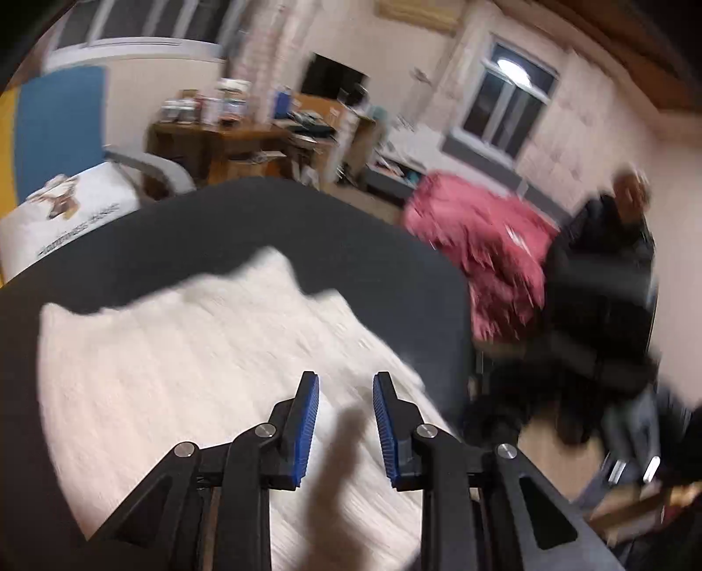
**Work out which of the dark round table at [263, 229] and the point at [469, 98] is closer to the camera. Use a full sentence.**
Of the dark round table at [263, 229] and the point at [469, 98], the one in front from the camera's view is the dark round table at [263, 229].

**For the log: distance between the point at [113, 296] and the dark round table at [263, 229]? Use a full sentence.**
As the crow flies, the point at [113, 296] to the dark round table at [263, 229] is 0.26 m.

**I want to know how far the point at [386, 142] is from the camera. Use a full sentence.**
The point at [386, 142] appears at a camera distance of 2.34 m.

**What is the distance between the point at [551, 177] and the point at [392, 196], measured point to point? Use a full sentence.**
Between the point at [551, 177] and the point at [392, 196], the distance is 1.73 m.

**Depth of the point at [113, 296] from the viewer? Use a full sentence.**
The range from the camera to the point at [113, 296] is 0.23 m.

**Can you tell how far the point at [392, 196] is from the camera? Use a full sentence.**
The camera is separated from the point at [392, 196] by 2.42 m.

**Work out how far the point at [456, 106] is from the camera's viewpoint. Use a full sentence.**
The camera is separated from the point at [456, 106] by 1.96 m.

